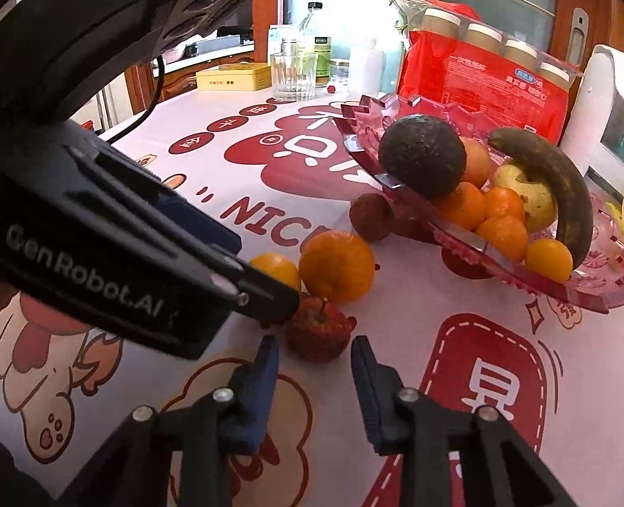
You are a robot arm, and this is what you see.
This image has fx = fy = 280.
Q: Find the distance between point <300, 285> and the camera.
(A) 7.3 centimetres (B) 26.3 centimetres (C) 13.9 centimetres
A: C
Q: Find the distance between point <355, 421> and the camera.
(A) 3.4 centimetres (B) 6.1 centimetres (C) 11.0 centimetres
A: C
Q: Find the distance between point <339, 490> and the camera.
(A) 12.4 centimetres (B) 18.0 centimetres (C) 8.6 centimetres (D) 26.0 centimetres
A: C
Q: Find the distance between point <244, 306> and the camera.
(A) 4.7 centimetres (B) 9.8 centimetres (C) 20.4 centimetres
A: B
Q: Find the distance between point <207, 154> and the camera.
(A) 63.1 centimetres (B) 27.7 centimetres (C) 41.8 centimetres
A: B
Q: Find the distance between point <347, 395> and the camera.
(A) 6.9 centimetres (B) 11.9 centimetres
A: B
